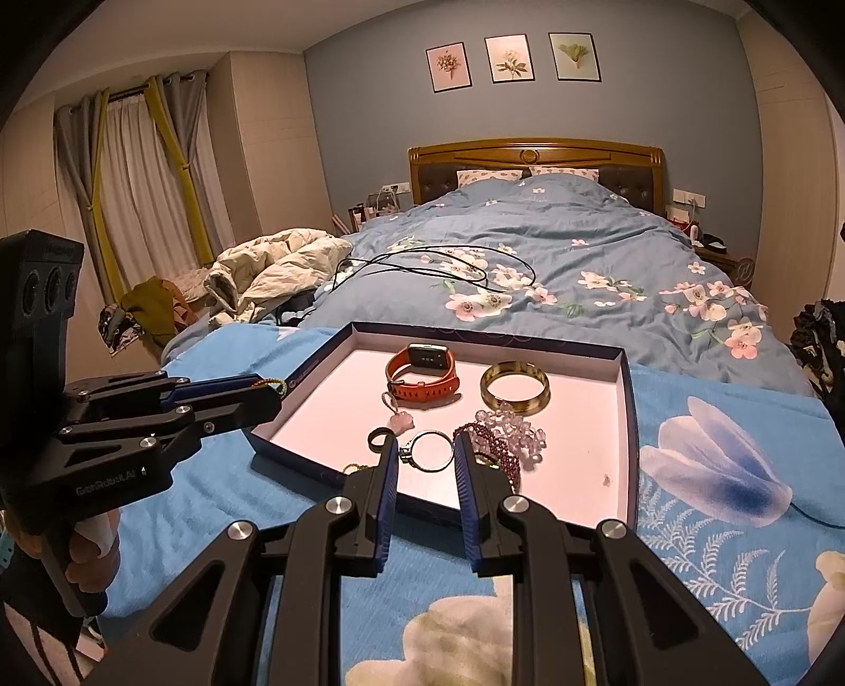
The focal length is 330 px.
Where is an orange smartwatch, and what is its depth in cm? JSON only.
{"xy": [421, 355], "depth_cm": 31.6}
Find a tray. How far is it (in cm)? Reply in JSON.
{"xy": [585, 477], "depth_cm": 19.4}
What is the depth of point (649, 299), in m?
0.573
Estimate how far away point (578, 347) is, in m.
0.274
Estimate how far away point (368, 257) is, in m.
1.066
